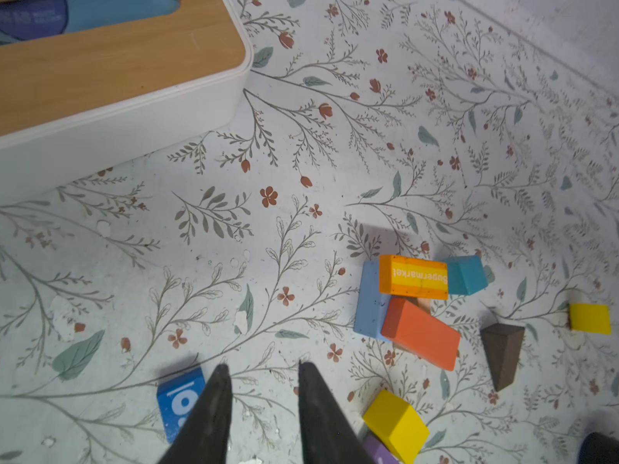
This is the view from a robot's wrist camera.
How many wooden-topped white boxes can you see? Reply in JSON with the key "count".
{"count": 1}
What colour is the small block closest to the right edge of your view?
The small block is yellow.
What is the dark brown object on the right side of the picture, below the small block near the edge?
A dark brown block
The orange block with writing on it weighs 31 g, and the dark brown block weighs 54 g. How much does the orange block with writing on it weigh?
The orange block with writing on it weighs 31 g.
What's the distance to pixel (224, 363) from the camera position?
The depth is 18.6 centimeters.
